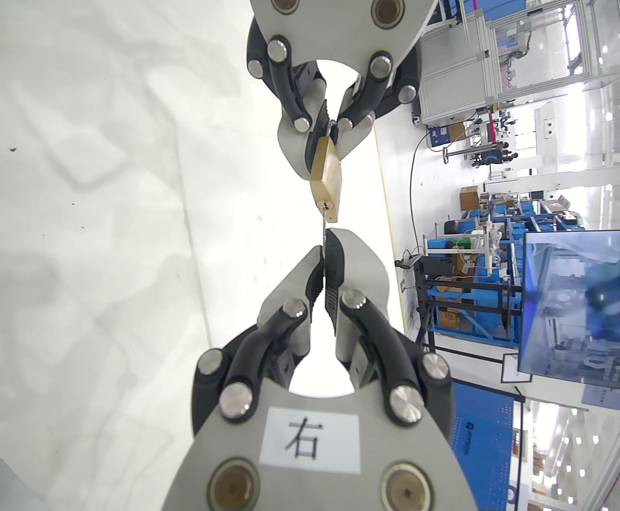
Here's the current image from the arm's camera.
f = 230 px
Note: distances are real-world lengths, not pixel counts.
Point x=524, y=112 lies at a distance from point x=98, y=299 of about 7.3 meters.
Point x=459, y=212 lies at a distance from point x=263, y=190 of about 5.8 meters.
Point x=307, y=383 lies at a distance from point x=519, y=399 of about 3.7 meters.
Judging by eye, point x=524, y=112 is 4.7 meters from the camera.
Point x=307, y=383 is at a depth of 0.3 meters.
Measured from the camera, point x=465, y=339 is 2.8 meters away.
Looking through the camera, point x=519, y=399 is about 2.5 meters away.
